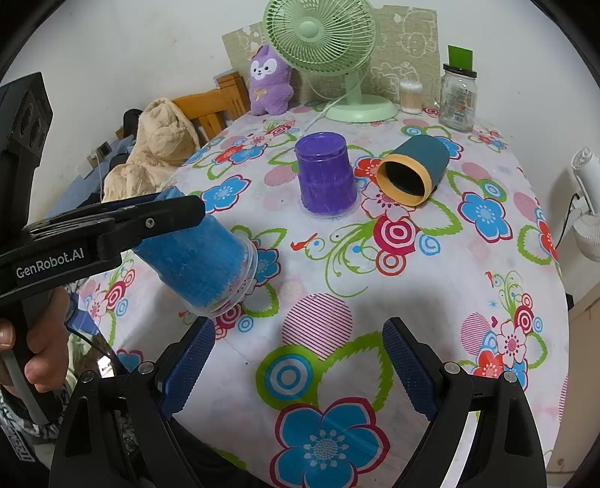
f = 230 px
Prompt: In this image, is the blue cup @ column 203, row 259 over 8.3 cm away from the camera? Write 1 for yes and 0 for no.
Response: 1

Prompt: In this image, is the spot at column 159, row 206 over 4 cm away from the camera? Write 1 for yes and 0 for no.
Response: 1

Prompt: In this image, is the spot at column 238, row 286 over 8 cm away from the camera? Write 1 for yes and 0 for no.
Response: 1

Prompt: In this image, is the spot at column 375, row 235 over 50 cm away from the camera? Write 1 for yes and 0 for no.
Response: 0

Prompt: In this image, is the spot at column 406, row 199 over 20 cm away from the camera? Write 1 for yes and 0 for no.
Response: 1

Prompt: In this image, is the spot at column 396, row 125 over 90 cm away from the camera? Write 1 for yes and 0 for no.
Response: 0

